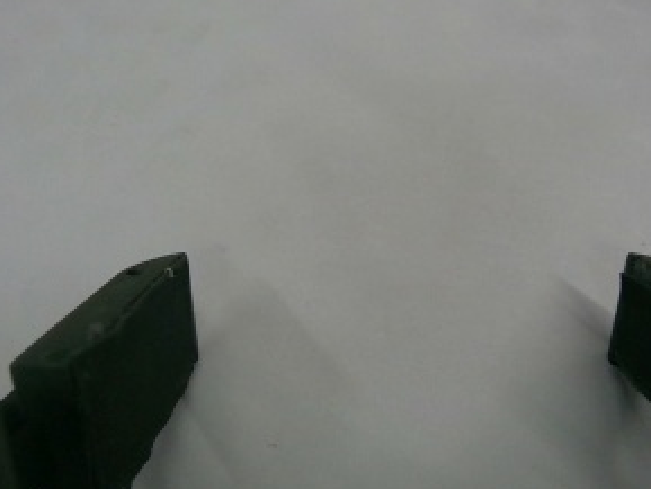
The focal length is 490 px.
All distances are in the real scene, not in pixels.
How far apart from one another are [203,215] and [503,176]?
0.072 metres

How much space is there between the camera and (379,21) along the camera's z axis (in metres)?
0.145

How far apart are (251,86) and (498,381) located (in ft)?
0.322

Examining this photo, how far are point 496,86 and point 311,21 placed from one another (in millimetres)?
58

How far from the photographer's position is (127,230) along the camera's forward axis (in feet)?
0.384

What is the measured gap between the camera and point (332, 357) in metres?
0.100

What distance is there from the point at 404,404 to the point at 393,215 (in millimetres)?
43

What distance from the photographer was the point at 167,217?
0.118m

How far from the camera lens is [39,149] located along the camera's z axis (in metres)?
0.130

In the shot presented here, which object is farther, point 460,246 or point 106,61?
point 106,61

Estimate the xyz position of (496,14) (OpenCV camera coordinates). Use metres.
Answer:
(0.051, -0.069, 0.144)

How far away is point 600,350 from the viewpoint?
0.314ft

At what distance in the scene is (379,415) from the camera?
0.307 feet

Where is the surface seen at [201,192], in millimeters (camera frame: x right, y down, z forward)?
(-30, -12, 121)

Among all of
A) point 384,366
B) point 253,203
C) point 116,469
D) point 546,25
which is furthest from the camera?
point 546,25

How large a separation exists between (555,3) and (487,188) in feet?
0.241

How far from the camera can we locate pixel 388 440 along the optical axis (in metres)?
0.091

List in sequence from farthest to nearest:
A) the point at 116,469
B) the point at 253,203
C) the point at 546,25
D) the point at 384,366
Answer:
the point at 546,25, the point at 253,203, the point at 384,366, the point at 116,469

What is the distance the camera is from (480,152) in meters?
0.121

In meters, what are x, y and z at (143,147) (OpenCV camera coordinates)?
(-0.046, -0.025, 0.128)

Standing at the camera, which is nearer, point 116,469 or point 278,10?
point 116,469

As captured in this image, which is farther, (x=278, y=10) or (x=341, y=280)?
(x=278, y=10)

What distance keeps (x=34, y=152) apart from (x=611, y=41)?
0.527ft
